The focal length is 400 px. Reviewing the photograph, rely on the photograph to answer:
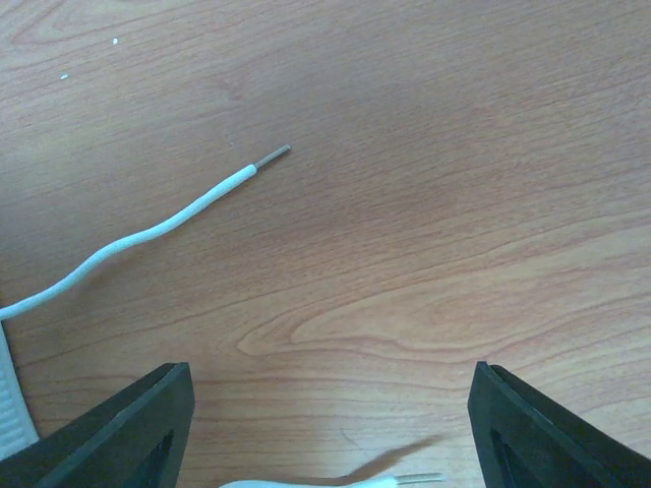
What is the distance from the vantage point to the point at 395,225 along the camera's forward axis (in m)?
0.17

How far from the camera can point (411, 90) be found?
0.574ft

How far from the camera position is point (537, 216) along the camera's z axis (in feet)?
0.53

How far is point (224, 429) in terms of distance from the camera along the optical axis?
185 mm

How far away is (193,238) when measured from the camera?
19.4cm

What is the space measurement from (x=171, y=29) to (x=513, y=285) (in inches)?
8.07

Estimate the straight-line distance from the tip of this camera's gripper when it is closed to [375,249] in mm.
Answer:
87

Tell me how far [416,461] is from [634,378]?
0.09m

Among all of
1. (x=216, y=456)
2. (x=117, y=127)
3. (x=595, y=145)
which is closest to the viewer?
(x=595, y=145)

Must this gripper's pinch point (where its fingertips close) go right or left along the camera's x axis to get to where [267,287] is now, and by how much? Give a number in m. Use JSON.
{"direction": "left", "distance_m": 0.028}

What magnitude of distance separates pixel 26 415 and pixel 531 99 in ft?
0.94

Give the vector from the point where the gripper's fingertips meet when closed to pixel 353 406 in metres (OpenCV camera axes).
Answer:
(0.011, 0.037, 0.077)

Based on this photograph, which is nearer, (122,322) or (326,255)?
(326,255)

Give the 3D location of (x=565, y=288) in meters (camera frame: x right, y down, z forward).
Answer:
(0.095, 0.018, 0.158)

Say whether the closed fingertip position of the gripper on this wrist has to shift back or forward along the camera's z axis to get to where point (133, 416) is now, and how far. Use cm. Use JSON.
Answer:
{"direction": "back", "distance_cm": 2.3}

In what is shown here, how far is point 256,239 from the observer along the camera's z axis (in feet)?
0.61

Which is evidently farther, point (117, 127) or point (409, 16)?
point (117, 127)

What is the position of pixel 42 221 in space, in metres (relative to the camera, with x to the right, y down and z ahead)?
(-0.154, -0.012, 0.214)

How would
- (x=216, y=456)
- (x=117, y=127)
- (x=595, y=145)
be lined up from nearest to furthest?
(x=595, y=145)
(x=216, y=456)
(x=117, y=127)

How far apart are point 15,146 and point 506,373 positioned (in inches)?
10.45

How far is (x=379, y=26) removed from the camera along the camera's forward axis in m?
0.18

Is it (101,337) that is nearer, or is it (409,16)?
(409,16)

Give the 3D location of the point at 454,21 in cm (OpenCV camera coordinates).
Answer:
(5.6, -9.7, 17.2)

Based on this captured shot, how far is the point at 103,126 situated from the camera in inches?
8.23

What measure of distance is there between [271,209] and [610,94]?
14.9cm

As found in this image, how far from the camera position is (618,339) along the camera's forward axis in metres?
0.15

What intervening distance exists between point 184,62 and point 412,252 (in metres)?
0.15
